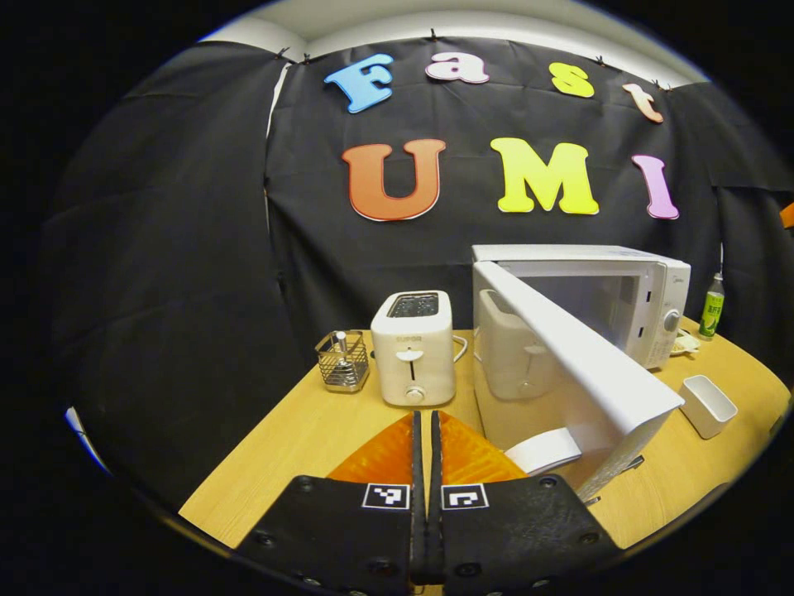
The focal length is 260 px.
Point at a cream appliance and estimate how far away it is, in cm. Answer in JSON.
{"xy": [413, 319], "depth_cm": 37.2}
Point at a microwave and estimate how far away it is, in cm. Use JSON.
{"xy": [614, 284], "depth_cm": 42.9}
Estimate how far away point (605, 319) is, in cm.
46.5
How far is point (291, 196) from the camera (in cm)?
65.4
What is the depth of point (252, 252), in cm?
60.2
